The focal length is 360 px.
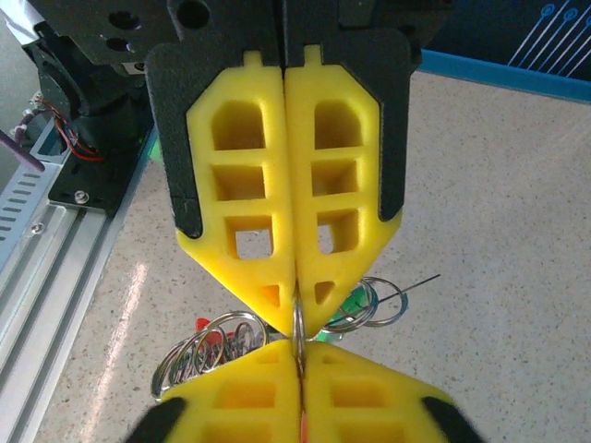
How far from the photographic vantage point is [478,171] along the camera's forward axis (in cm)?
48.5

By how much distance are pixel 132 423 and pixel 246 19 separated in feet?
1.076

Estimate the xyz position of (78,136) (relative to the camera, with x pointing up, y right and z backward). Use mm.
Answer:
(94, -231, -379)

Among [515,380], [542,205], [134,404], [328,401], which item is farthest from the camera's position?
[542,205]

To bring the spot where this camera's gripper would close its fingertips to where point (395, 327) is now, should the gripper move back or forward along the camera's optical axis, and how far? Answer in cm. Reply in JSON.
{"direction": "forward", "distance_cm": 27.2}

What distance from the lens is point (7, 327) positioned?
0.316 meters

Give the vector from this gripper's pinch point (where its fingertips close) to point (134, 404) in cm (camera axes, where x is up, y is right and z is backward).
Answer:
(-11.6, -13.8, -20.8)

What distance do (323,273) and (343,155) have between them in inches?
1.07

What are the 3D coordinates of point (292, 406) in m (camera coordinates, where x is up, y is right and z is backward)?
(-0.030, -0.001, -0.060)

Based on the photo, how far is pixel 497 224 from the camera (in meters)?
0.446

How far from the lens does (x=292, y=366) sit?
2.94 inches

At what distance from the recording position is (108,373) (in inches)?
12.20

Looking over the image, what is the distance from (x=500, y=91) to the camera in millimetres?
577

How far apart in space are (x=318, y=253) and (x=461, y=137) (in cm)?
50.5

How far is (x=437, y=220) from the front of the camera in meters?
0.437

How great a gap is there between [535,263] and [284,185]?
1.489 feet

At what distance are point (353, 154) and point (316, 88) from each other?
0.016 meters

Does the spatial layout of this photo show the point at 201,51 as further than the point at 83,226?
No

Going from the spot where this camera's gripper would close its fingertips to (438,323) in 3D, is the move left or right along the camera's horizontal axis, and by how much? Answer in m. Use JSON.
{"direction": "right", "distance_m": 0.145}

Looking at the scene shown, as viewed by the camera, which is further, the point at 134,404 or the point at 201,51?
the point at 134,404

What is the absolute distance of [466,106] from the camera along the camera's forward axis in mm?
547

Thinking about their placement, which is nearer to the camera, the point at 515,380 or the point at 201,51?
the point at 201,51

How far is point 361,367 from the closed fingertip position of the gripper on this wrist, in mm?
23

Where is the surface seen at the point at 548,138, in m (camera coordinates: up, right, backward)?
(0.130, 0.379, -0.538)

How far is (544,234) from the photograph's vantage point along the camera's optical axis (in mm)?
448

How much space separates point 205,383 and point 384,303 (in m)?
0.331

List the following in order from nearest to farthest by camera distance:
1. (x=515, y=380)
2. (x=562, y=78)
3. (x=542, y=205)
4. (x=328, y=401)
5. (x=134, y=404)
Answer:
(x=328, y=401)
(x=134, y=404)
(x=515, y=380)
(x=542, y=205)
(x=562, y=78)
